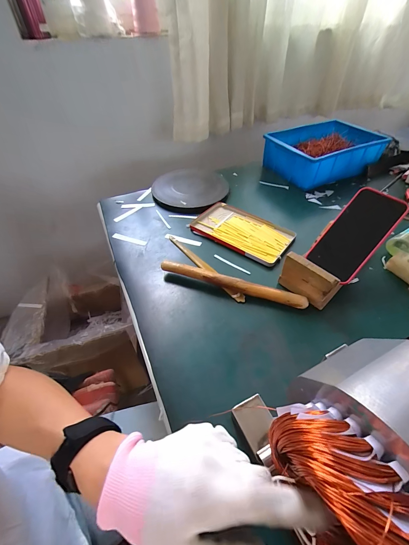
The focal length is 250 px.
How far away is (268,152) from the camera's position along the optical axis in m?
0.70

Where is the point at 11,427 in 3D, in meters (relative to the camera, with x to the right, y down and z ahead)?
(-0.189, 0.151, 0.245)

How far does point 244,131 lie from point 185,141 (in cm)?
26.6

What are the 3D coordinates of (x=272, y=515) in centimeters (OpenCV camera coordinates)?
(4.2, 15.1, 15.5)

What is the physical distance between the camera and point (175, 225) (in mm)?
548

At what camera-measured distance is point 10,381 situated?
0.925 ft

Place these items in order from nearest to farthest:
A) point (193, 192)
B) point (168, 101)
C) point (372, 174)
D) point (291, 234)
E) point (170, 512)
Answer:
1. point (170, 512)
2. point (291, 234)
3. point (193, 192)
4. point (372, 174)
5. point (168, 101)

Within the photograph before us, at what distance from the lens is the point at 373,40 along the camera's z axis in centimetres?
99.2

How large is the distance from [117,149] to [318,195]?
89.7 cm

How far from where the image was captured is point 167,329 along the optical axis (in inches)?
14.94

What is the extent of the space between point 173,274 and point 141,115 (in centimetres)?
92.8

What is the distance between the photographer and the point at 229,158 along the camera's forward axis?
42.00 inches

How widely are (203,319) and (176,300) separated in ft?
0.19

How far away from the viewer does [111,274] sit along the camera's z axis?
1.02m

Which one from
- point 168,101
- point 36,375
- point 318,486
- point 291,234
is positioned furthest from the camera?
point 168,101

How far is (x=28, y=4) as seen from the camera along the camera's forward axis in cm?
56.6

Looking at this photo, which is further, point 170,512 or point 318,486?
point 170,512

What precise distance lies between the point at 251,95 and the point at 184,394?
1073 millimetres

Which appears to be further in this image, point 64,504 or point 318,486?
point 64,504

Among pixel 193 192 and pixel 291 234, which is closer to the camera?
pixel 291 234

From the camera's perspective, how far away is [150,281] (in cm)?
44.4

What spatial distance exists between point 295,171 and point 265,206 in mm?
111

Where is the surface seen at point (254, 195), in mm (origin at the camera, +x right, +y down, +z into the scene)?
(145, -224, 727)
